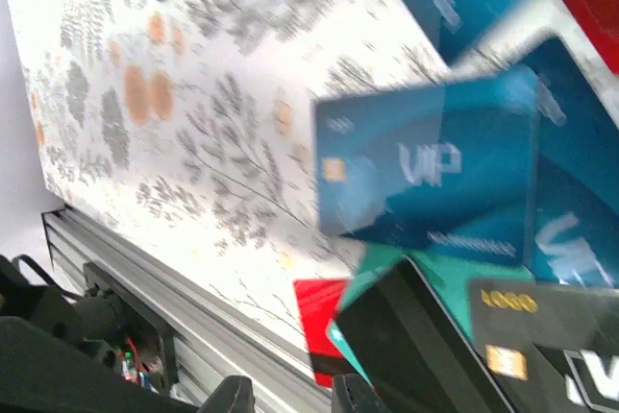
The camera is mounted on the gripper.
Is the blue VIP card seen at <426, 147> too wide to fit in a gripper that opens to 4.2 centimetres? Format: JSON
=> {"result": true}
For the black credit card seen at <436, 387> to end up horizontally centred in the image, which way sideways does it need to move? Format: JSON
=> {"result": "left"}
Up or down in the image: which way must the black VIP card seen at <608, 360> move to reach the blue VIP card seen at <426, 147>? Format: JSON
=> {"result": "up"}
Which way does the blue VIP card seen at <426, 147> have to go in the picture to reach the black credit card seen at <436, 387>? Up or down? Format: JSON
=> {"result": "down"}
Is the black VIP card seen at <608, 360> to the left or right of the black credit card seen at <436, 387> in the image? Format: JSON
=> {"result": "right"}
